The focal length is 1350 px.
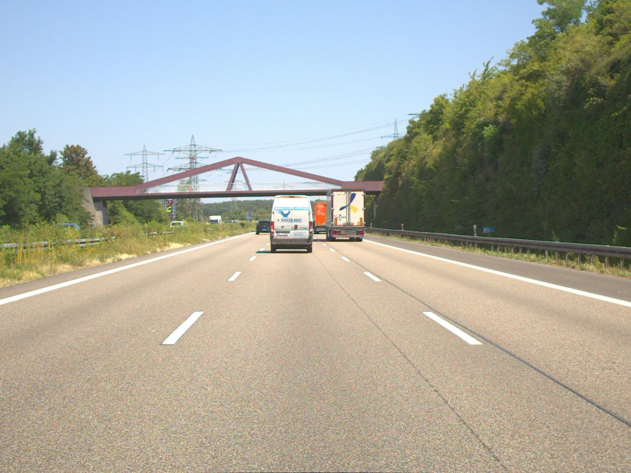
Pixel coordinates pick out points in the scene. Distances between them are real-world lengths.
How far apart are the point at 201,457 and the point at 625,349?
28.4ft

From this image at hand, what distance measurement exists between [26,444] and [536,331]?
34.9 ft

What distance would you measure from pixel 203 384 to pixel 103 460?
3.95 meters

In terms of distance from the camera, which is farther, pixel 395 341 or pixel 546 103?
pixel 546 103

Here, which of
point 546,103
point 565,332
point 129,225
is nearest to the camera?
point 565,332

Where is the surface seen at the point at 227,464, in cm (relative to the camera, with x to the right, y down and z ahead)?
(-54, 140, 837)

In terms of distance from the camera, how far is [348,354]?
50.3 ft

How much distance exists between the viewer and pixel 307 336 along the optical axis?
17.7m

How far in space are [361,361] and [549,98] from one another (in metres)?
59.3

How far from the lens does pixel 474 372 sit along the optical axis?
13.6 metres

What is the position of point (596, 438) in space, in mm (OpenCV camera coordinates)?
(1981, 1416, 9542)

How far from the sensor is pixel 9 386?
40.0 ft

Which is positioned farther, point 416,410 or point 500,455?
point 416,410

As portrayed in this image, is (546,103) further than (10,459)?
Yes

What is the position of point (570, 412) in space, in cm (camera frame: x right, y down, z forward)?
(203, 139, 1074)

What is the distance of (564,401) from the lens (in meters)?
11.5

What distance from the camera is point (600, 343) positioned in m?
16.8

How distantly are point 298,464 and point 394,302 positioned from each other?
643 inches

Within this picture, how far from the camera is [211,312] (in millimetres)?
21955

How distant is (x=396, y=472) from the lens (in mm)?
8223

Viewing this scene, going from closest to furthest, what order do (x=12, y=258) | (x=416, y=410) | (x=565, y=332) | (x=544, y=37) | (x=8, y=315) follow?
(x=416, y=410), (x=565, y=332), (x=8, y=315), (x=12, y=258), (x=544, y=37)

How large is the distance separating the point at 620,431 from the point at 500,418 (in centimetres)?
100

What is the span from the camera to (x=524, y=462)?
8.57 metres
